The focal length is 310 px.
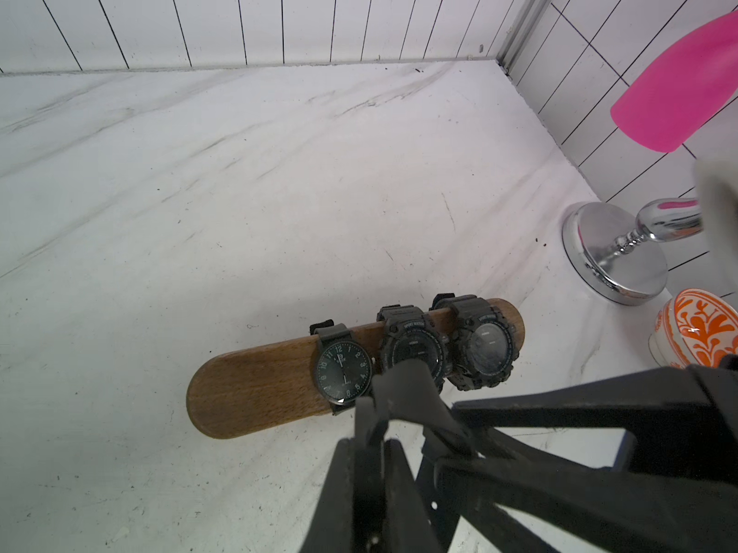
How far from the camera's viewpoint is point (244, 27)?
378 mm

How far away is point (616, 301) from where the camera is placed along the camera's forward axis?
0.391 m

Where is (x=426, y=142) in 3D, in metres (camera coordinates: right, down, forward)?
(0.074, -0.161, 0.401)

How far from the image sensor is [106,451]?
205mm

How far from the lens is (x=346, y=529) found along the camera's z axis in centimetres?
6.3

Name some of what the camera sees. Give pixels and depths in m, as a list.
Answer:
- table (147,192): 0.276 m

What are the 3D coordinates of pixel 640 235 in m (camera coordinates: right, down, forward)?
(0.347, -0.050, 0.406)

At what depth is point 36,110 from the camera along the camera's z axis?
0.900ft

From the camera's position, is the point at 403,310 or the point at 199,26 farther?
the point at 199,26

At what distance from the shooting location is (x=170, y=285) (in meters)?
0.253

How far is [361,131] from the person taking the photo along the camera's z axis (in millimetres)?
376

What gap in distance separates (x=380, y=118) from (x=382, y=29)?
166 millimetres

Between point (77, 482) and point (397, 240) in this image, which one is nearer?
point (77, 482)

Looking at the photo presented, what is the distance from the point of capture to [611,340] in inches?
14.54

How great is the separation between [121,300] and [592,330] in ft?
1.551

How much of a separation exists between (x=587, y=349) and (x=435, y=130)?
0.306m

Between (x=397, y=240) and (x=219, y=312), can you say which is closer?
(x=219, y=312)

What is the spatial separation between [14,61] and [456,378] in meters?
0.475
